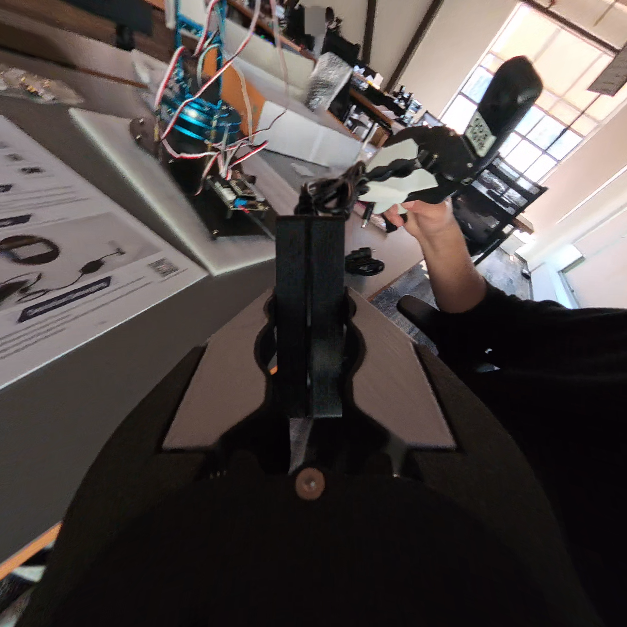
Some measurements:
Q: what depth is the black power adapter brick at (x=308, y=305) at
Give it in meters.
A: Roughly 0.126 m.
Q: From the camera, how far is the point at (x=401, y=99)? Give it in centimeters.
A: Roughly 383.3 cm.
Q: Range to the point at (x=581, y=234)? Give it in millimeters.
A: Roughly 4256 mm.
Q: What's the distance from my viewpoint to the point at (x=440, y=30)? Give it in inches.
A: Roughly 193.2 in.
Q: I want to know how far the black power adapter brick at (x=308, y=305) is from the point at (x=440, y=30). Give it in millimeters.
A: Roughly 7500 mm.
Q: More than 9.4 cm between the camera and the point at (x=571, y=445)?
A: Yes.
